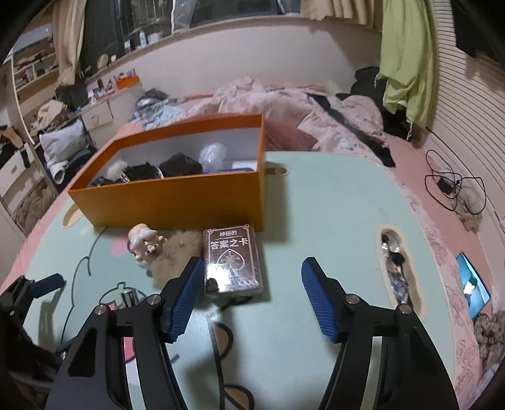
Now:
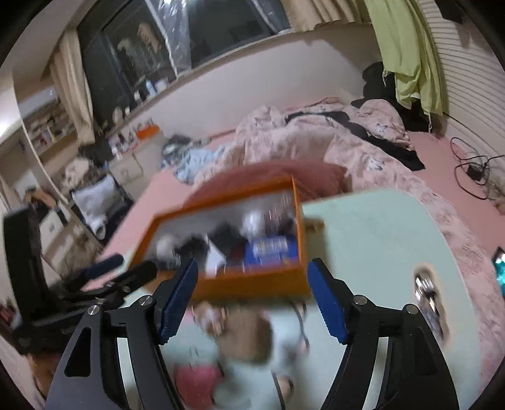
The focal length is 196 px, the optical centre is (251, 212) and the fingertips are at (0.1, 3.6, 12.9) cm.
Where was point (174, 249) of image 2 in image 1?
[125, 171]
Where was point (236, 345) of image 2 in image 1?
[172, 269]
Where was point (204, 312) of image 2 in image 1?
[138, 233]
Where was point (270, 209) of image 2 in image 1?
[231, 145]
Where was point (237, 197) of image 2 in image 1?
[199, 130]
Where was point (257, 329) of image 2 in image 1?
[198, 252]
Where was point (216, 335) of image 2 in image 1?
[148, 252]
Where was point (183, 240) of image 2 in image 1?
[136, 166]
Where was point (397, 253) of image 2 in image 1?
[361, 209]
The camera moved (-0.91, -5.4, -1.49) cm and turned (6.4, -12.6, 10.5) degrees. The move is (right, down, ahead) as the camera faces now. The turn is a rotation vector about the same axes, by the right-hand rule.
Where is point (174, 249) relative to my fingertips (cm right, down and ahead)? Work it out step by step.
Same point in image 1: (125, 171)
Lens distortion: too large to triangulate
Depth ≈ 27.0 cm
Right of the camera ≈ -11.3 cm
Down from the camera ≈ 5.5 cm
Offset = (right, down, depth) - fingertips = (-11.3, 5.5, 27.0) - (0.1, 3.6, 12.9) = (-11.4, 1.9, 14.1) cm
Between the fingers? no
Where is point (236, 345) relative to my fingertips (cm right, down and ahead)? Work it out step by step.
Same point in image 1: (172, 269)
Lens distortion: too large to triangulate
Depth ≈ 14.3 cm
Right of the camera ≈ -1.3 cm
Down from the camera ≈ 11.7 cm
Offset = (right, down, depth) - fingertips = (-1.3, 11.7, 14.3) - (0.1, 3.6, 12.9) = (-1.4, 8.1, 1.4) cm
Between the fingers? no
